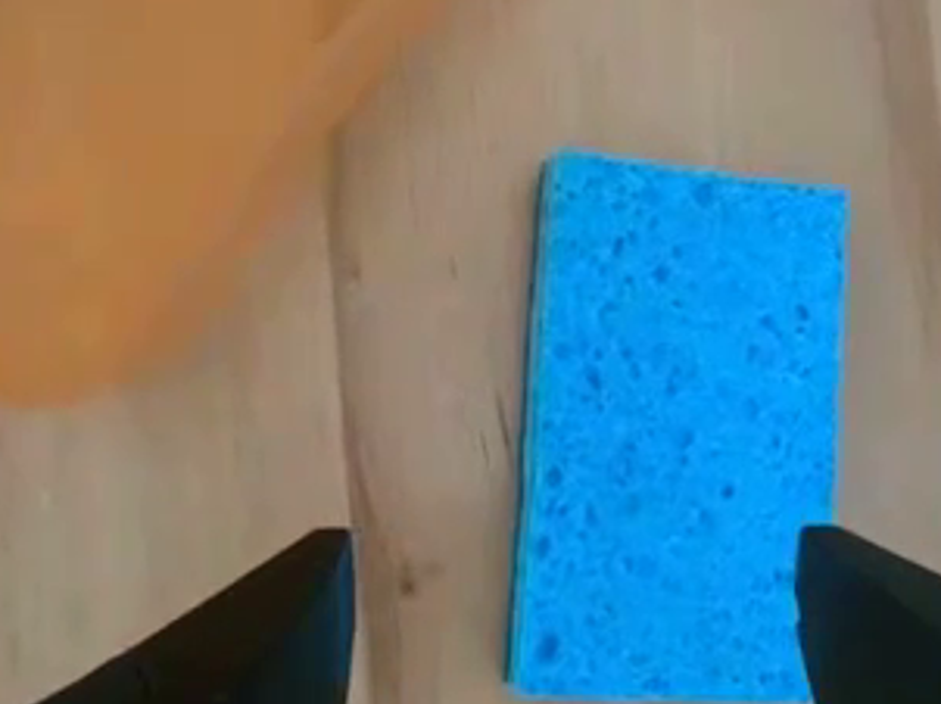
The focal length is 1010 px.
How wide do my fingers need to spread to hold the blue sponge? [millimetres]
about 63 mm
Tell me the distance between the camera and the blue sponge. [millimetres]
about 193 mm
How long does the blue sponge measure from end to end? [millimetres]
about 102 mm
